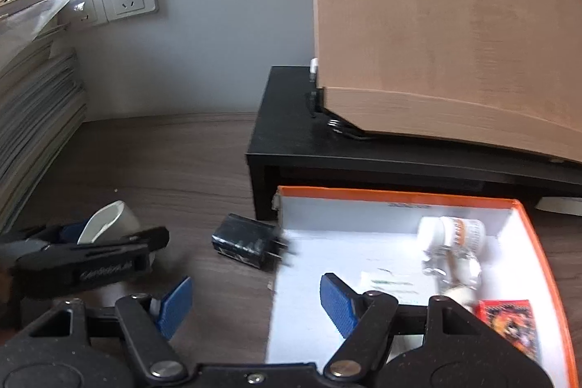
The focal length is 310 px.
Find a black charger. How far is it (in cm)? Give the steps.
Pixel: (246, 241)
Endpoints: (216, 228), (281, 252)
Size in the image = √((281 − 216)² + (252 − 228)²) = 69 px
Real size ≈ 5.7 cm
Depth = focal length × real size ÷ size in the image = 310 × 5.7 ÷ 69 = 25.6 cm
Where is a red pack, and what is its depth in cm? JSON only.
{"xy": [507, 319], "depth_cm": 15.9}
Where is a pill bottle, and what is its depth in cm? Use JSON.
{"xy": [455, 233], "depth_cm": 20.7}
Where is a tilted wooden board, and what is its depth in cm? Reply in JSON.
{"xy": [438, 21], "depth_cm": 20.1}
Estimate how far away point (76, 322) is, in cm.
7.0
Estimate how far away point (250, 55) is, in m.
0.37
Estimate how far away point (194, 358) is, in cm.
19.4
